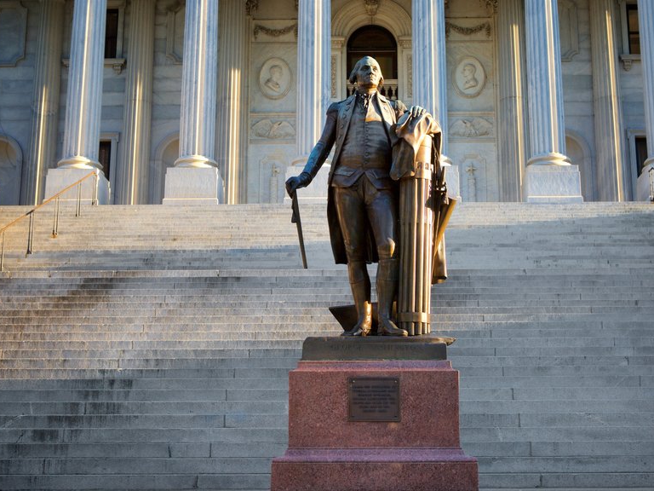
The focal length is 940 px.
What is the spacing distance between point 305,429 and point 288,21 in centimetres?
2619

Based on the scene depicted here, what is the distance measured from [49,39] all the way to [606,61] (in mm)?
18015

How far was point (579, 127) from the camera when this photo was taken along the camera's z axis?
30137 mm

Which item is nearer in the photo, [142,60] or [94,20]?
[94,20]

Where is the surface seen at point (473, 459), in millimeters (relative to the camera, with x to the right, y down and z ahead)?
(1059, 1538, 6728)

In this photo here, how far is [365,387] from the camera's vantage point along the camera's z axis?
22.9 ft

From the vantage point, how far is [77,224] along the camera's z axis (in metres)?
20.5

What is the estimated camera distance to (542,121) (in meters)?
24.1

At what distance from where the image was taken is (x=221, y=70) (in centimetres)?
3058

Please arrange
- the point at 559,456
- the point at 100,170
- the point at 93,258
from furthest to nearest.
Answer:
the point at 100,170 > the point at 93,258 > the point at 559,456

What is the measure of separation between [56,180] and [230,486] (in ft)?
54.1

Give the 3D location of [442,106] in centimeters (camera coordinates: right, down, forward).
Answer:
(300, -363, 2434)

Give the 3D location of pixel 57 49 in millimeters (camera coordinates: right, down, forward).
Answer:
(-8768, -6394, 31033)

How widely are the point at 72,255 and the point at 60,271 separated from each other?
2.21m

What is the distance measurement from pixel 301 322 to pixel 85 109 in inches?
549

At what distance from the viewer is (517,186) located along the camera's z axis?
2885 centimetres

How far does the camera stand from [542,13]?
2482 cm

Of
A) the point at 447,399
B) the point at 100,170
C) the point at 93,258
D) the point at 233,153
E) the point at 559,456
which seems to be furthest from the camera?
the point at 233,153

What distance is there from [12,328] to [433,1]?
51.4 feet

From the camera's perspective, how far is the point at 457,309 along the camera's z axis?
13420mm

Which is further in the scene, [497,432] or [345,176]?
[497,432]

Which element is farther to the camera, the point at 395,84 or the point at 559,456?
the point at 395,84

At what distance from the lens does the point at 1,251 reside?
18.5 metres
